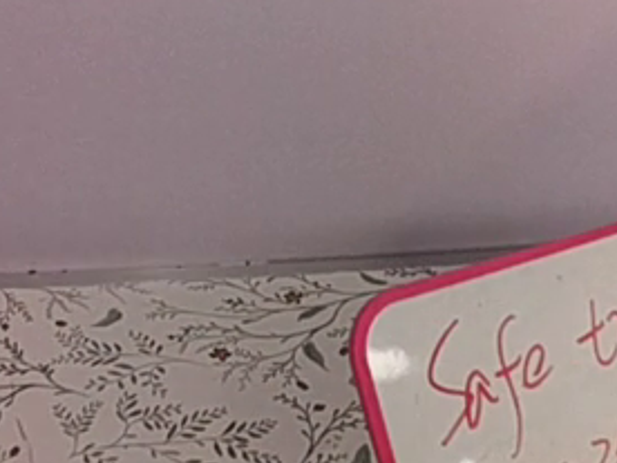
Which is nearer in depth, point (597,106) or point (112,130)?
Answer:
Should be point (112,130).
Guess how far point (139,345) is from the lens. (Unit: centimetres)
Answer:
It's 55.9 centimetres away.
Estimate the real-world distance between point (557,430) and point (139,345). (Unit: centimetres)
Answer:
~33.1 centimetres
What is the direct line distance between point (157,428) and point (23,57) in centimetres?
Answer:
That's roughly 27.5 centimetres.
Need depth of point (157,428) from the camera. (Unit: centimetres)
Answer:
50.0 centimetres or so.
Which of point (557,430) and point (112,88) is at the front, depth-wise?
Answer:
Point (557,430), it seems.
